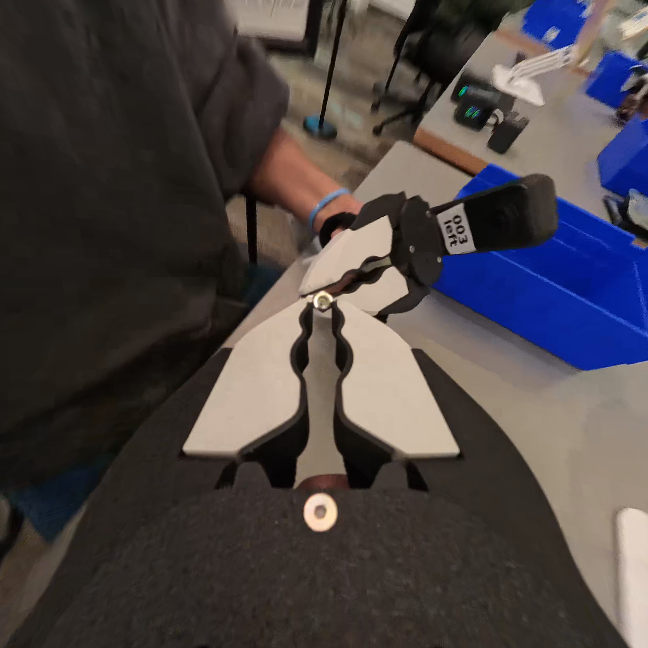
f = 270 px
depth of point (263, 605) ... 1.5 inches.
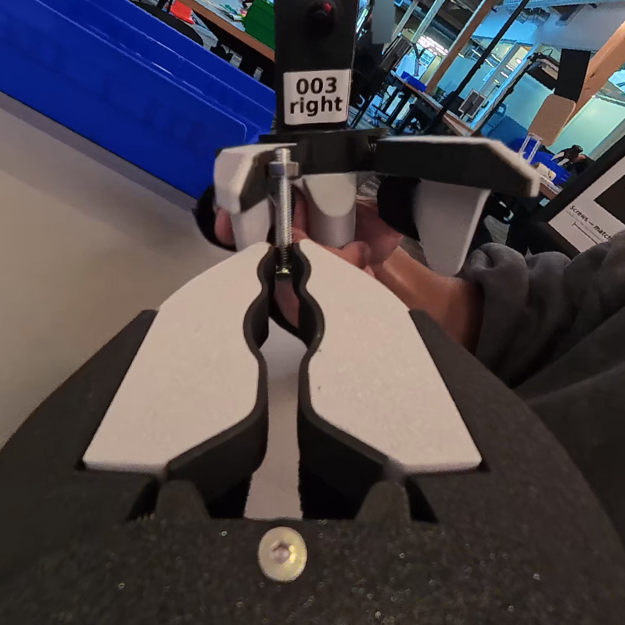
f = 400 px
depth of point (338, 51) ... 8.3 inches.
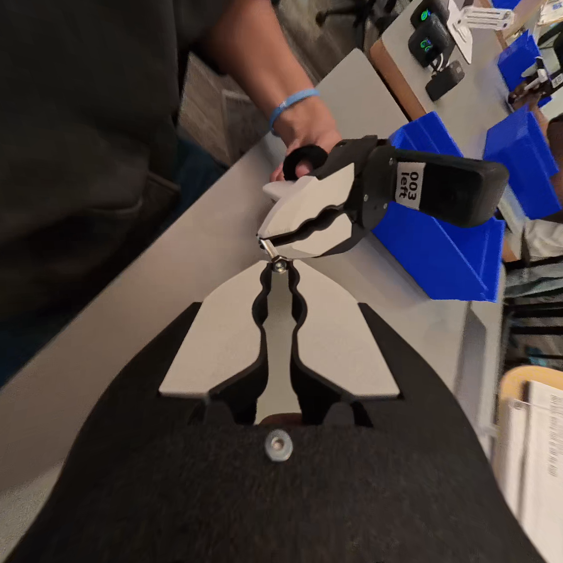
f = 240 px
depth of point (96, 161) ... 9.0 inches.
